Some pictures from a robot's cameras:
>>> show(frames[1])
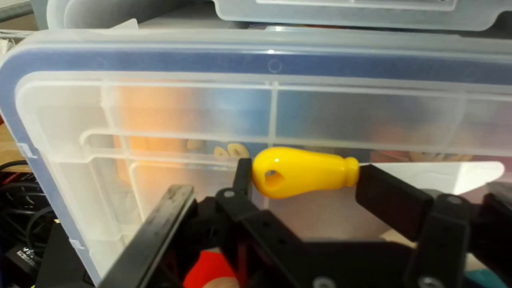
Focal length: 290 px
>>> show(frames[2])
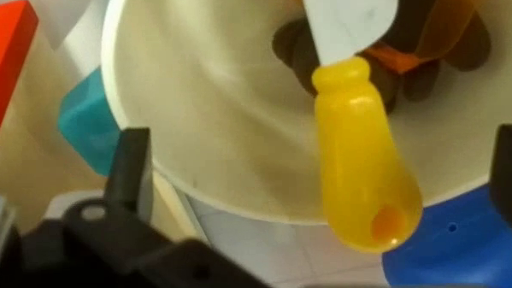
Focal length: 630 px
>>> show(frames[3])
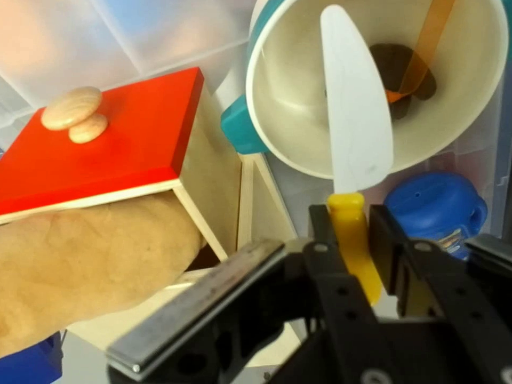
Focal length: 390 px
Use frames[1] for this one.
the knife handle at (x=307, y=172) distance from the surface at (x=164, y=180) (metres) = 0.09
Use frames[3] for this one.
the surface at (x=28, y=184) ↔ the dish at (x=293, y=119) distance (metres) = 0.15
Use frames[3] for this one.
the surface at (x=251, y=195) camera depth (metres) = 0.27
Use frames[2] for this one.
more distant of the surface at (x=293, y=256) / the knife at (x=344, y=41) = surface at (x=293, y=256)
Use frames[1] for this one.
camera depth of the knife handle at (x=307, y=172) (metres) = 0.15
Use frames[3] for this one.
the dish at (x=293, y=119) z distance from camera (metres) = 0.26
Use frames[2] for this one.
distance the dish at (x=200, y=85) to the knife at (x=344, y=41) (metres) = 0.06
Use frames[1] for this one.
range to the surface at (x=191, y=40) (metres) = 0.14
